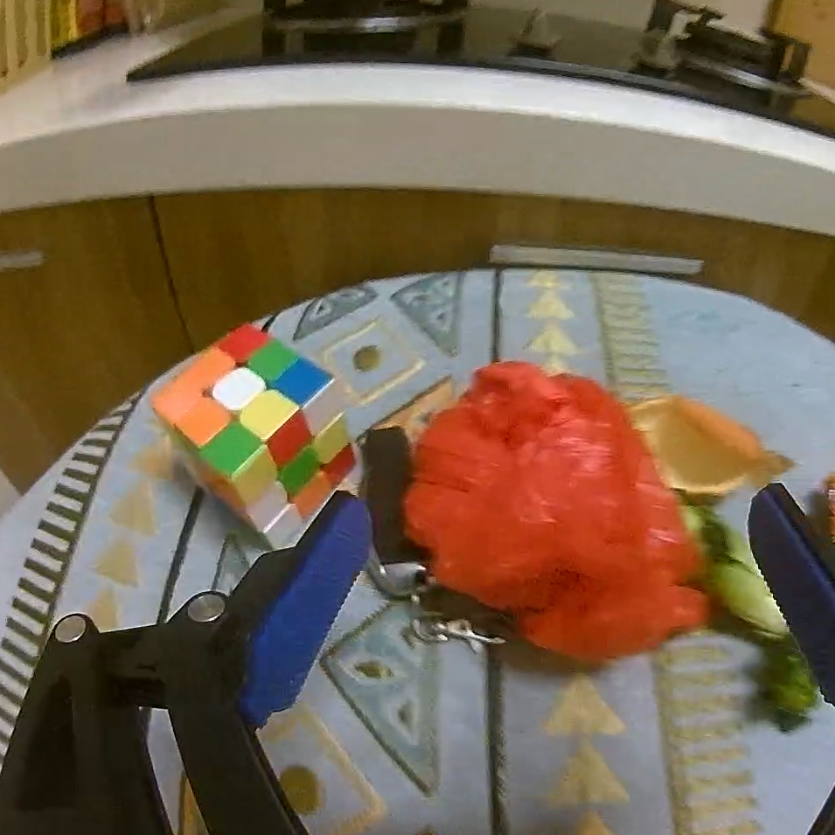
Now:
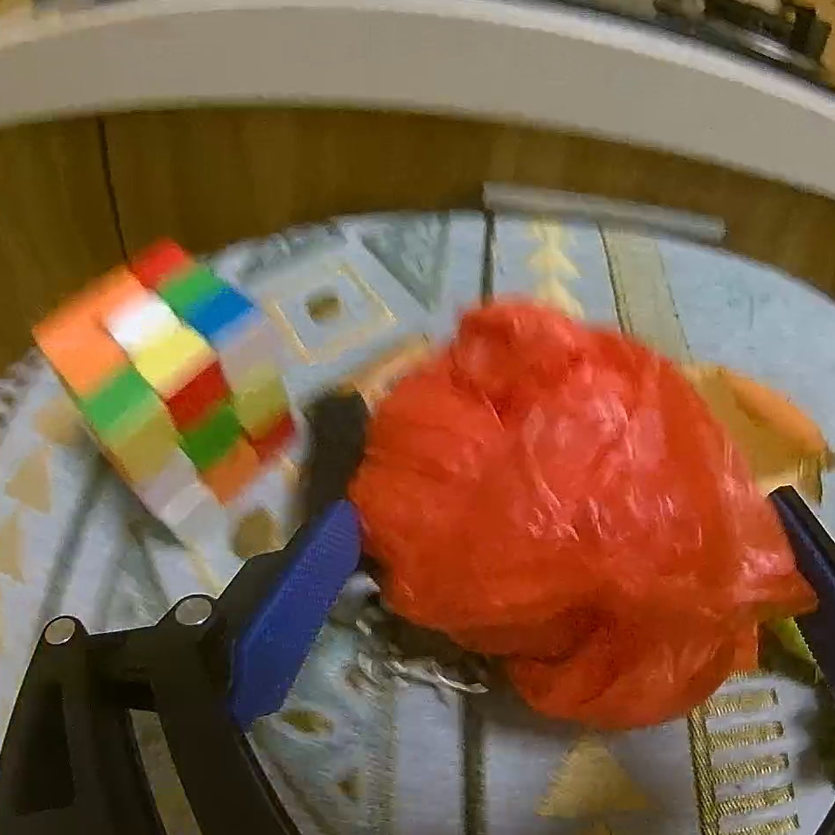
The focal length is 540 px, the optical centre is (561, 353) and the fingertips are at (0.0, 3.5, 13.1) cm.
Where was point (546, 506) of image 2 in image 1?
[534, 506]
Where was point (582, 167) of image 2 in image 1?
[574, 219]
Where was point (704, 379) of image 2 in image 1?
[660, 407]
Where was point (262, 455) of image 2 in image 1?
[333, 480]
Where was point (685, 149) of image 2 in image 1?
[662, 204]
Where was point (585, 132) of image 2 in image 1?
[574, 197]
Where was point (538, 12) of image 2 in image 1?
[526, 90]
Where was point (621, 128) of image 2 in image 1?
[604, 193]
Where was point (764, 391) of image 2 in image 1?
[711, 413]
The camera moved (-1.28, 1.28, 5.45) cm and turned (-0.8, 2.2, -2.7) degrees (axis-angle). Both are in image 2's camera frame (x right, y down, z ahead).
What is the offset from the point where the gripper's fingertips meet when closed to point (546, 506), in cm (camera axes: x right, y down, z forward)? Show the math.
Match in image 1: (534, 506)
Lens distortion: small
Corrected for the turn = (534, 506) rotated by (0.8, -2.2, 2.7) degrees = (506, 496)
Parallax in x = 506 − 546 = -40 px
Pixels from centre = 506 − 561 = -55 px
Depth = (focal length × move right − pixels from centre × move ahead) ÷ parallax = (540 × (-1.28) − (-55) × 5.45) ÷ (-40) = (-691.2 − (-299.75)) ÷ (-40) = -391.45 ÷ (-40) = 9.8 cm
Right of the camera = (x − centre x) × depth ÷ focal length = (546 − 561) × 9.8 ÷ 540 = -0.3 cm
Down from the camera = (y − centre y) × depth ÷ focal length = (506 − 353) × 9.8 ÷ 540 = 2.8 cm
Offset = (right, down, depth) − fingertips = (-0.3, 2.8, 9.8) − (0.0, 3.5, 13.1) = (-0.3, -0.7, -3.3) cm
Would closing now pinch that exact spot? maybe
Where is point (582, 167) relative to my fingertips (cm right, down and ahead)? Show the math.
Match in image 1: (574, 219)
Lens distortion: too large to triangulate
Depth by eye ≈ 27.6 cm
Right of the camera ≈ 1.2 cm
Down from the camera ≈ -9.9 cm
Offset = (right, down, depth) − fingertips = (1.2, -9.9, 27.6) − (0.0, 3.5, 13.1) = (1.2, -13.4, 14.5) cm
Would closing now pinch that exact spot? no
